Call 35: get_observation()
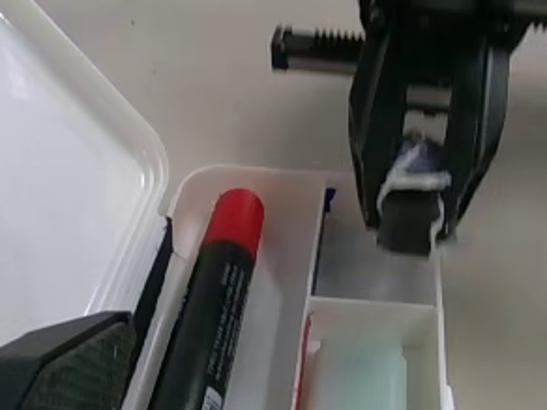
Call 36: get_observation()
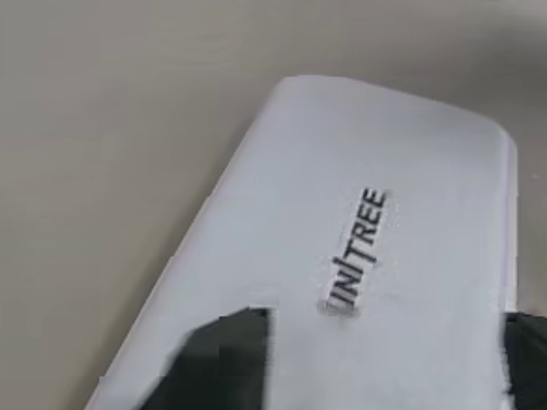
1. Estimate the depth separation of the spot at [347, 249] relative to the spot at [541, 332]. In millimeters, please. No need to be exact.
about 97 mm
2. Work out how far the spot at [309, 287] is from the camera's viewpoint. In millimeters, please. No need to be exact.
about 173 mm
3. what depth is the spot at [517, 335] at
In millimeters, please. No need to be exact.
about 94 mm
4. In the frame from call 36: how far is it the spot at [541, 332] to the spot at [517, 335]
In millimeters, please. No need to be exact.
about 5 mm
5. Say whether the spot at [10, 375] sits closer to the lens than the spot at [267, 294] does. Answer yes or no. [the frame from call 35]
yes
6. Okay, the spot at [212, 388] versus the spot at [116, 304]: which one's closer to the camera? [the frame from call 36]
the spot at [212, 388]
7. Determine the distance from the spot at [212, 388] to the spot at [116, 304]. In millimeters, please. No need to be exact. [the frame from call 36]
about 130 mm
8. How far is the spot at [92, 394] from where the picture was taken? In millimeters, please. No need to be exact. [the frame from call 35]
about 87 mm
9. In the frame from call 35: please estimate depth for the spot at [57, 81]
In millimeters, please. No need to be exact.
about 239 mm
